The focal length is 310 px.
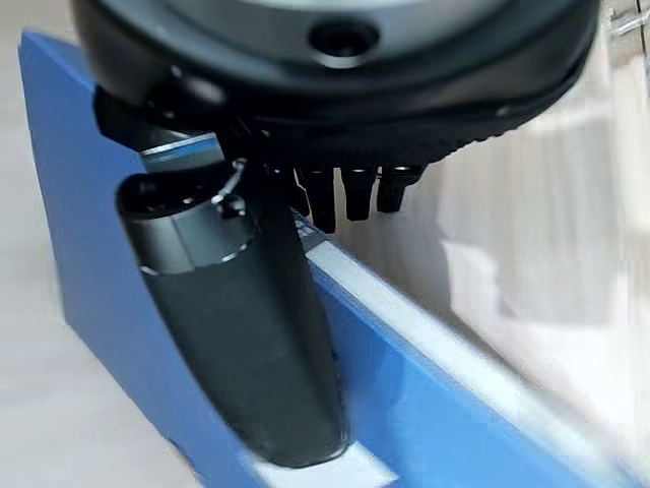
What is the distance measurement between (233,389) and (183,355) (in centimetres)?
1.5

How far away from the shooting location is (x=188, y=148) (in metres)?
0.060

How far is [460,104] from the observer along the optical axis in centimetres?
5.4

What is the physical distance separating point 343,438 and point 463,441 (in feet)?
0.116

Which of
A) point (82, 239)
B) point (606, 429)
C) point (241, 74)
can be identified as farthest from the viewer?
point (82, 239)

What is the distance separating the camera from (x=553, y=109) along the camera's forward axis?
5.11 inches

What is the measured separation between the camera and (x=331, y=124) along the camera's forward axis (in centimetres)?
5.6

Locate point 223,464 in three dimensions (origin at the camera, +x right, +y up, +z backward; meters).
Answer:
(-0.052, -0.110, -0.161)

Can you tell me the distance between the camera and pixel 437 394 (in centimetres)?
8.4

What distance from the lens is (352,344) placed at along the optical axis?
94 millimetres

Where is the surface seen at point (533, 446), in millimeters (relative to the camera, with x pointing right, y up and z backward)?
(53, -49, -78)

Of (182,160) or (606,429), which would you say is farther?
(606,429)

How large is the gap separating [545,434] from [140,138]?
121mm

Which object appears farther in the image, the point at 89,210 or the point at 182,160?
the point at 89,210

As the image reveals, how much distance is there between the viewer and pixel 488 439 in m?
0.079

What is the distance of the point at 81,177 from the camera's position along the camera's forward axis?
0.438 ft

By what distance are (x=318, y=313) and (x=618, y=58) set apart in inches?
6.26

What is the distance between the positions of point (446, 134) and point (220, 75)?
4.3 centimetres

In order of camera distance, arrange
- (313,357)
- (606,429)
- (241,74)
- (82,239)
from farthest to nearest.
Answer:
(82,239), (606,429), (313,357), (241,74)

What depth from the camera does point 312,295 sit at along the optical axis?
76mm

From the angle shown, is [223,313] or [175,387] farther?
[175,387]

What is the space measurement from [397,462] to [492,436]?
0.112ft

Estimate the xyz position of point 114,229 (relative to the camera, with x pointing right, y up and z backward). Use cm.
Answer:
(-9.6, 1.1, -14.1)
